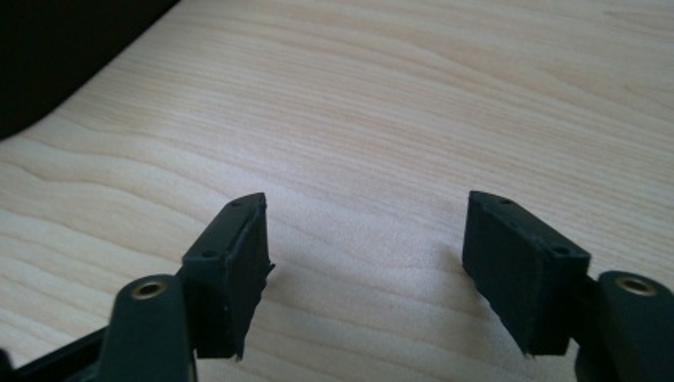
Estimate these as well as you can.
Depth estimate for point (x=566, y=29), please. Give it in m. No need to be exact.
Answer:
I'd estimate 0.17 meters.
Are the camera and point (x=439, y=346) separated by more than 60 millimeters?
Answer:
Yes.
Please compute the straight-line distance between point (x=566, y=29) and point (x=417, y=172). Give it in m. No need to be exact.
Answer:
About 0.12 meters apart.
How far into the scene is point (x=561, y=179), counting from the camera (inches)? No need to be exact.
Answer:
Point (x=561, y=179) sits about 5 inches away.
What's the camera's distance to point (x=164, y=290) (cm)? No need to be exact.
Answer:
I'd estimate 6 centimeters.
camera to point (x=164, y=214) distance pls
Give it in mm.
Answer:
126 millimeters or so.
